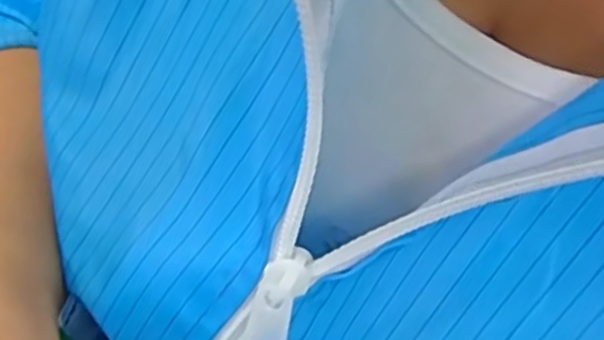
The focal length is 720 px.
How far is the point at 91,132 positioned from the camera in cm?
19.8

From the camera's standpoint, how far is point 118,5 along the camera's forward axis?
0.185m

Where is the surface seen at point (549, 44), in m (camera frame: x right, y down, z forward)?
(0.058, -0.030, 0.187)

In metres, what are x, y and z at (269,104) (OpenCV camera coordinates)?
(-0.008, -0.015, 0.166)

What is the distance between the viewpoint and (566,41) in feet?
0.606

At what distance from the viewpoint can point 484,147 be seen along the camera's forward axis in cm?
17.1

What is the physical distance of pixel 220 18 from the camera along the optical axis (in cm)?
17.4

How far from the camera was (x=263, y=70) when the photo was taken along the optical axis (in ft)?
0.546

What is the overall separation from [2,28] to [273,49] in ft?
0.543

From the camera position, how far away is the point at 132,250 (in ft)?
0.618

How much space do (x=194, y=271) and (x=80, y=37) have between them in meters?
0.070

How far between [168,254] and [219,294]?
18 mm

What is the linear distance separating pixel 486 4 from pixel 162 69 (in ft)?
0.273

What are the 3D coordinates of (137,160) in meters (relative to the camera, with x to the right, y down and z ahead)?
(-0.044, -0.003, 0.189)

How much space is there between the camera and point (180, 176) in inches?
7.08

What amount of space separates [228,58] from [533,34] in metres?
0.076

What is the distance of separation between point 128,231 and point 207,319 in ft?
0.108

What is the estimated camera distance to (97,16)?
0.187m
